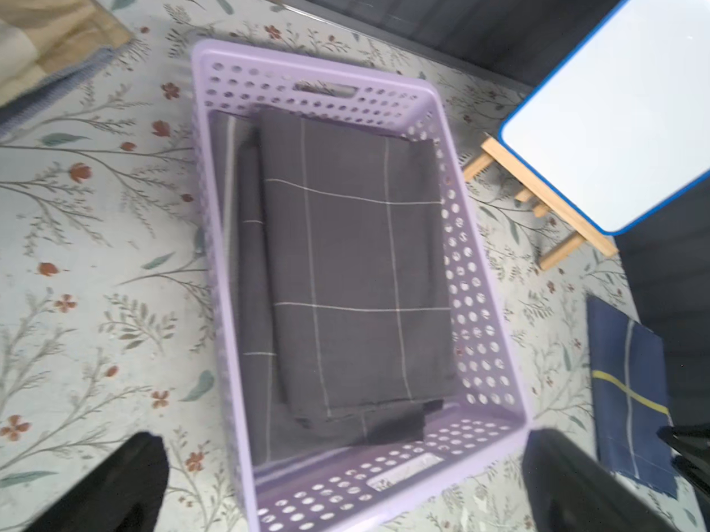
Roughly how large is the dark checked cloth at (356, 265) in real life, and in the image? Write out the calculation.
True size ≈ 23.9 cm
Opposite edges: (345, 127), (368, 410)
Apparent size = √((368 - 345)² + (410 - 127)²) = 284 px
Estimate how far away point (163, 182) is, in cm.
32.8
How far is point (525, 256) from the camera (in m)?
0.525
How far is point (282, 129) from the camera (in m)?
0.343
